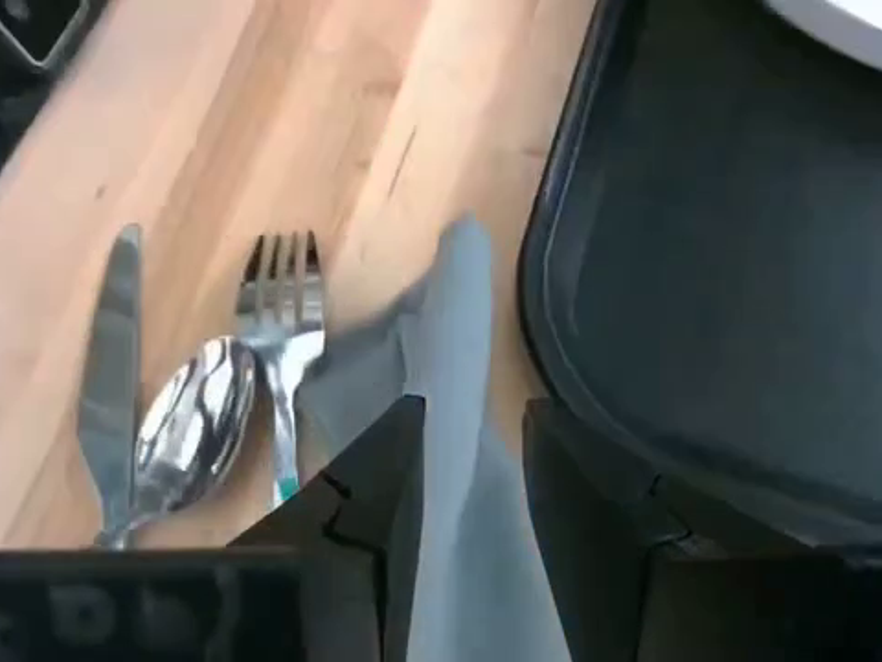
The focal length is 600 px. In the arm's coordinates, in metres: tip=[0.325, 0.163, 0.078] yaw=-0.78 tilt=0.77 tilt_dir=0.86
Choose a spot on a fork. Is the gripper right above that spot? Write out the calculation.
Fork: at (282, 291)
Where the gripper would land: (484, 493)
Gap right in the image ≈ -0.068 m
Gap up in the image ≈ 0.067 m
Image right, in the arm's axes = (cos(yaw), sin(yaw)) = (cos(-0.78), sin(-0.78)) = (0.711, -0.703)
Image up, in the arm's axes = (-sin(yaw), cos(yaw)) = (0.703, 0.711)
Move = gap right × image right + gap up × image up = -0.068 × (0.711, -0.703) + 0.067 × (0.703, 0.711) = (-0.001, 0.095) m
Goal = tip + move = (0.325, 0.163) + (-0.001, 0.095) = (0.324, 0.258) m
Distance to move = √((-0.001)² + 0.095²) = 0.095 m
Lined up (within 0.02 m)? 0.095 ≥ 0.02, so no
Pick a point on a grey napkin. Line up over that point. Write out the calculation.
Grey napkin: at (418, 352)
Where the gripper would land: (484, 493)
Gap right in the image ≈ -0.020 m
Gap up in the image ≈ 0.045 m
Image right, in the arm's axes = (cos(yaw), sin(yaw)) = (cos(-0.78), sin(-0.78)) = (0.711, -0.703)
Image up, in the arm's axes = (-sin(yaw), cos(yaw)) = (0.703, 0.711)
Move = gap right × image right + gap up × image up = -0.020 × (0.711, -0.703) + 0.045 × (0.703, 0.711) = (0.017, 0.046) m
Goal = tip + move = (0.325, 0.163) + (0.017, 0.046) = (0.342, 0.209) m
Distance to move = √(0.017² + 0.046²) = 0.049 m
Lined up before moving (within 0.02 m)? 0.049 ≥ 0.02, so no
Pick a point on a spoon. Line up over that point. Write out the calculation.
Spoon: at (197, 416)
Where the gripper would land: (484, 493)
Gap right in the image ≈ -0.090 m
Gap up in the image ≈ 0.022 m
Image right, in the arm's axes = (cos(yaw), sin(yaw)) = (cos(-0.78), sin(-0.78)) = (0.711, -0.703)
Image up, in the arm's axes = (-sin(yaw), cos(yaw)) = (0.703, 0.711)
Move = gap right × image right + gap up × image up = -0.090 × (0.711, -0.703) + 0.022 × (0.703, 0.711) = (-0.049, 0.079) m
Goal = tip + move = (0.325, 0.163) + (-0.049, 0.079) = (0.276, 0.242) m
Distance to move = √((-0.049)² + 0.079²) = 0.093 m
Lined up before moving (within 0.02 m)? 0.093 ≥ 0.02, so no
